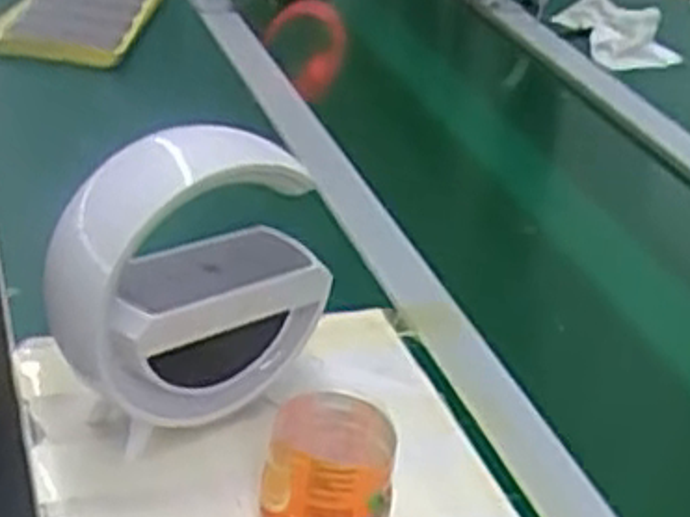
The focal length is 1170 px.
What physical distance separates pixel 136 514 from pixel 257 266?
0.142 metres

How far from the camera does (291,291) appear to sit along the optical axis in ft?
2.014

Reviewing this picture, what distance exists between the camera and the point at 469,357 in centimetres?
73.6

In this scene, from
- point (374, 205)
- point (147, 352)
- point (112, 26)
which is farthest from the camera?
point (112, 26)

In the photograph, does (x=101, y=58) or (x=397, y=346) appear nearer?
(x=397, y=346)

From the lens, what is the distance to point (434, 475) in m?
0.619

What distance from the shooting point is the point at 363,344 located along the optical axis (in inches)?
28.54

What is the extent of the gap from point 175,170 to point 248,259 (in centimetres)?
6.8

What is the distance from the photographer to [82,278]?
58.2 cm

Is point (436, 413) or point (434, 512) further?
point (436, 413)

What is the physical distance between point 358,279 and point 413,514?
248mm

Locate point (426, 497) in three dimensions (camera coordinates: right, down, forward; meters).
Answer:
(0.043, 0.124, 0.601)

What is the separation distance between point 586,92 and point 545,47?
119 mm

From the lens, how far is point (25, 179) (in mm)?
1077

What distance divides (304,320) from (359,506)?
0.448 feet

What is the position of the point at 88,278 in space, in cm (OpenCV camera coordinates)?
(-12.8, 1.0, 57.9)

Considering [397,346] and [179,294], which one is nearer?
[179,294]

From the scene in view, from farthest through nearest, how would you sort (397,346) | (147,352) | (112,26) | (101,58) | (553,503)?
(112,26) > (101,58) > (397,346) > (553,503) > (147,352)

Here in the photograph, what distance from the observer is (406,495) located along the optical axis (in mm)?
599

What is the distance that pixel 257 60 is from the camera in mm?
1111

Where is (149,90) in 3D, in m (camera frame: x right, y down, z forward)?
(-0.173, -0.149, 1.038)

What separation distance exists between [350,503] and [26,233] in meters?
0.655

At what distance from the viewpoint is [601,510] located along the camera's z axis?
2.041 feet
